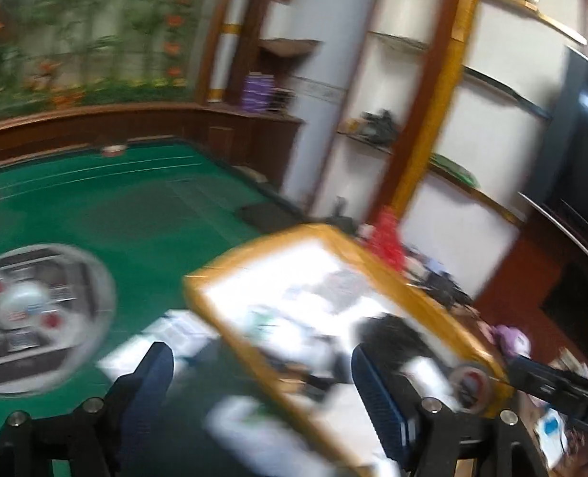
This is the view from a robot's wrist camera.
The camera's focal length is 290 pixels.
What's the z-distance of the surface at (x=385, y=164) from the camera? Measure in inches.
48.1 inches

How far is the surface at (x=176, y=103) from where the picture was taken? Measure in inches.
47.2 inches

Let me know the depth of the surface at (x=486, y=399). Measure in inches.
8.3 inches

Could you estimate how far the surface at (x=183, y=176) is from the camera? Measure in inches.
19.2 inches

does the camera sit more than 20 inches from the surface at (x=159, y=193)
Nope

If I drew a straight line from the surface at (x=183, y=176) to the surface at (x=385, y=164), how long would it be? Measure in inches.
38.1 inches

